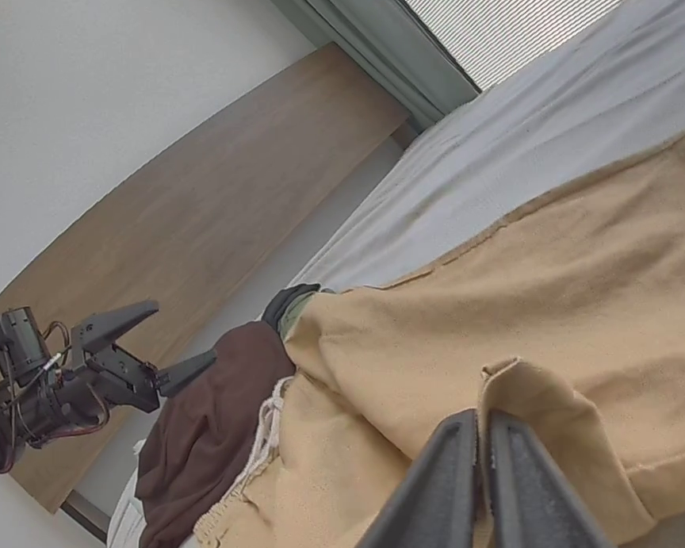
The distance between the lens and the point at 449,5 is 1.067 m.
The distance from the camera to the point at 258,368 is 0.558 m.
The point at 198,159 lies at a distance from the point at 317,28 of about 0.626 m.
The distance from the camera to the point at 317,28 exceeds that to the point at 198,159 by 0.190 m.
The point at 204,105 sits 1.183 m from the camera.
